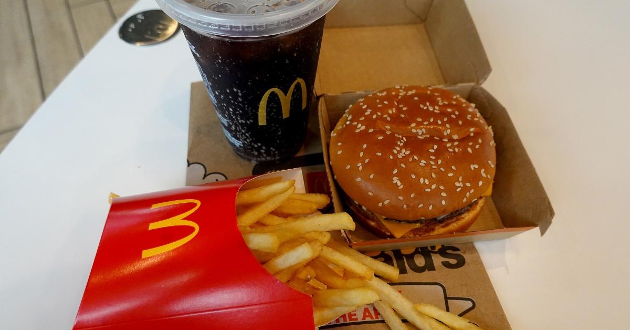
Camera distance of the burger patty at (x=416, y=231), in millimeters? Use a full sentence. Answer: The distance from the camera to the burger patty at (x=416, y=231) is 275 mm.
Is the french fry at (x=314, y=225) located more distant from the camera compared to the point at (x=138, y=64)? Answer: no
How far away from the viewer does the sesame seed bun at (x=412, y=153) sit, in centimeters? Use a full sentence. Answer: The sesame seed bun at (x=412, y=153) lies at roughly 26.3 cm from the camera.
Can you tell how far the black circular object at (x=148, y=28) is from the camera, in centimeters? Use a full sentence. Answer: The depth of the black circular object at (x=148, y=28) is 39.2 cm.
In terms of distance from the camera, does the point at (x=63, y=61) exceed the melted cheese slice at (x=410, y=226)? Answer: yes
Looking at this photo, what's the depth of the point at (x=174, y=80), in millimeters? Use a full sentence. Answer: The point at (x=174, y=80) has a depth from the camera of 361 mm.
